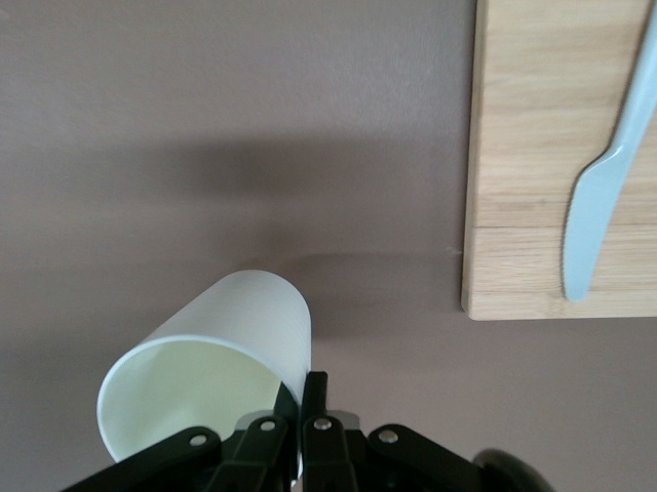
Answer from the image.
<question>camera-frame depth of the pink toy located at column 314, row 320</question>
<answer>Not in the image.</answer>
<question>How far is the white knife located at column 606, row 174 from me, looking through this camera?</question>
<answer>Approx. 19.7 centimetres.</answer>
